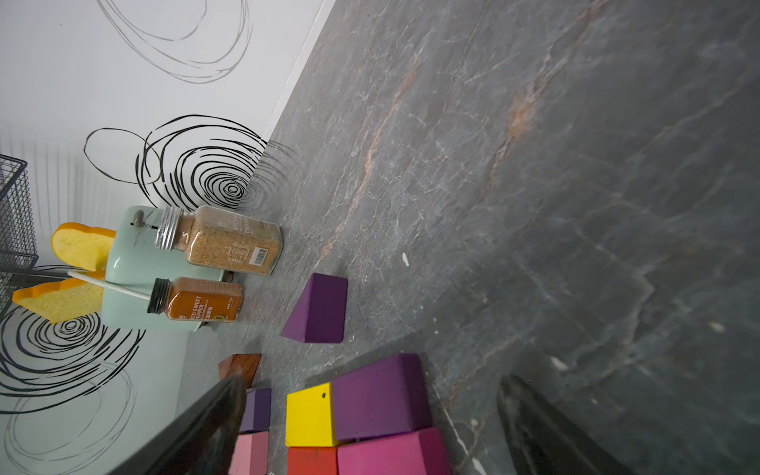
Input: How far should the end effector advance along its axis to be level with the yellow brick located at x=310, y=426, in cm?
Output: 3.6 cm
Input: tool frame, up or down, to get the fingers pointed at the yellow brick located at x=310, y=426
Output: down
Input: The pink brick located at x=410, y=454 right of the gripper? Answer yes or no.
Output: yes
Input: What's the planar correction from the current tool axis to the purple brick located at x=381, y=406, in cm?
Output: 0.3 cm to the right, 3.5 cm down
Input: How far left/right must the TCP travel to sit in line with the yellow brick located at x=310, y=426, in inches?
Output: 1.6 in to the left
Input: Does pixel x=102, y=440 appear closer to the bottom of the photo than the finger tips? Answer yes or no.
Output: yes
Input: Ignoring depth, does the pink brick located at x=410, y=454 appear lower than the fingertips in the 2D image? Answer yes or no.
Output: yes
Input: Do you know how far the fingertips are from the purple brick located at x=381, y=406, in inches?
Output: 1.5 in
